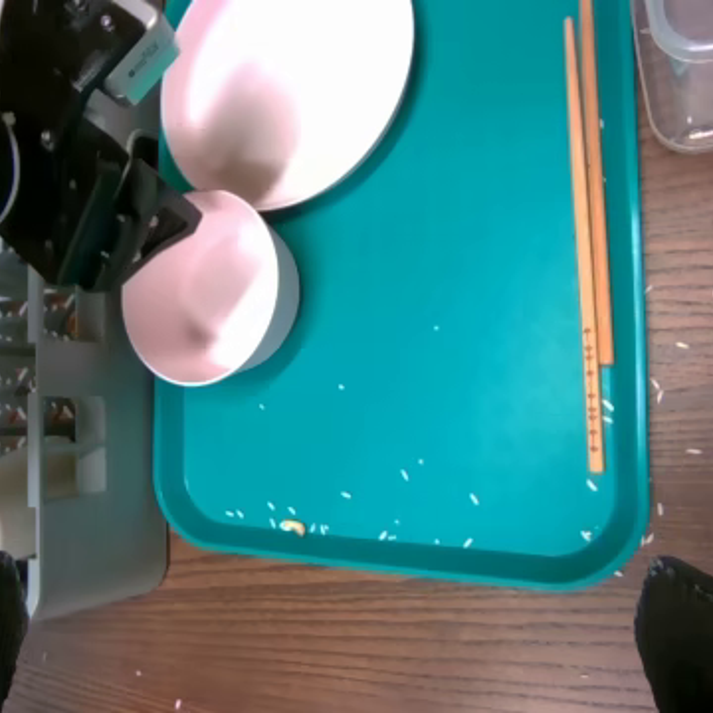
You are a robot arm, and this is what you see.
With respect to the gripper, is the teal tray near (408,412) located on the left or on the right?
right
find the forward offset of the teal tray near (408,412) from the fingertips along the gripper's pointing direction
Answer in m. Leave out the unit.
0.252
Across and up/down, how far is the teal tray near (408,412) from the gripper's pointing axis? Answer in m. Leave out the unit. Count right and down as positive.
(0.046, 0.114)
